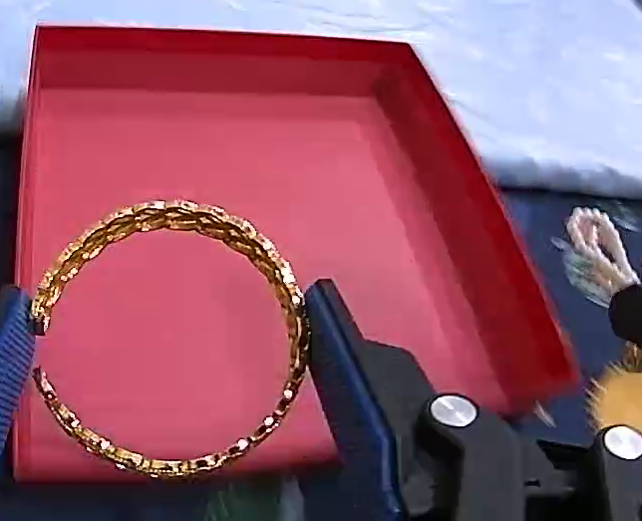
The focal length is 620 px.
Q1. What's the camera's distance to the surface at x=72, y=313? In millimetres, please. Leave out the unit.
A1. 262

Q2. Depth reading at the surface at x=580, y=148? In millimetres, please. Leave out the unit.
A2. 470

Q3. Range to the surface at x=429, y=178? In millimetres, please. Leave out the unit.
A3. 372

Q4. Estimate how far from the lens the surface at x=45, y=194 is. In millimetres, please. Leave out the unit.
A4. 290

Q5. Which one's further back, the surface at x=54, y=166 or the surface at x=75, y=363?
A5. surface at x=54, y=166

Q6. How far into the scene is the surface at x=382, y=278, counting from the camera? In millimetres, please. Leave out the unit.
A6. 331

